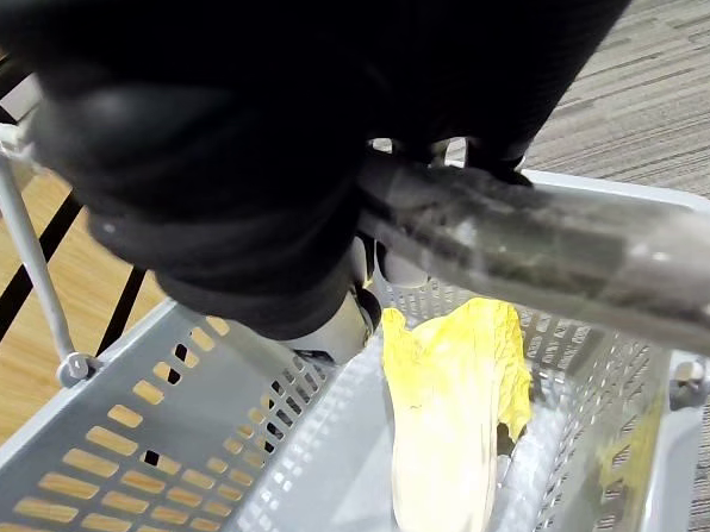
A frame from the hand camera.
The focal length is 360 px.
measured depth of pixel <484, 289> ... 6.1 cm.
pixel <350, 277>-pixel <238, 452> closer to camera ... Pixel <350, 277>.
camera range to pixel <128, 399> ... 21.1 cm.
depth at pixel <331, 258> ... 7.1 cm.
